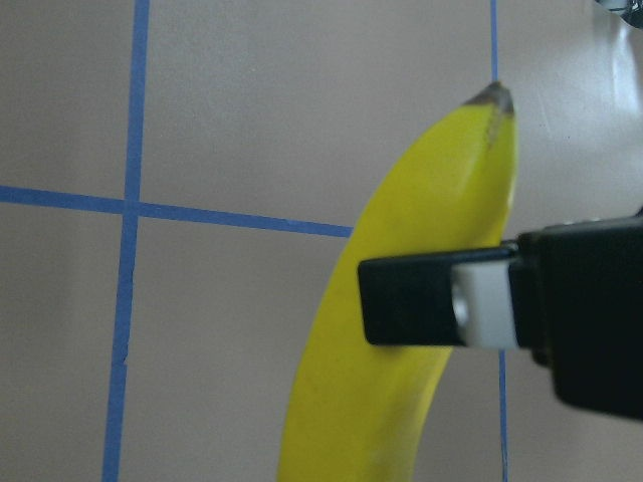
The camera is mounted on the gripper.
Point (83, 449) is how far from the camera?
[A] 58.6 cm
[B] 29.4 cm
B
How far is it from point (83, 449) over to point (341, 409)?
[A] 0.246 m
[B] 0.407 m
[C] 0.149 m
A
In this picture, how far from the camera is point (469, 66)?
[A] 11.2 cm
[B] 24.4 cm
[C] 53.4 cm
C
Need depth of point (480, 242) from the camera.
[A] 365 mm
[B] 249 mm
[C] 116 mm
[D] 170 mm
C
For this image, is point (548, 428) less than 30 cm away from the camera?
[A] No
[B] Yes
A
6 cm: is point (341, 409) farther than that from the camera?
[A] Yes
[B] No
A
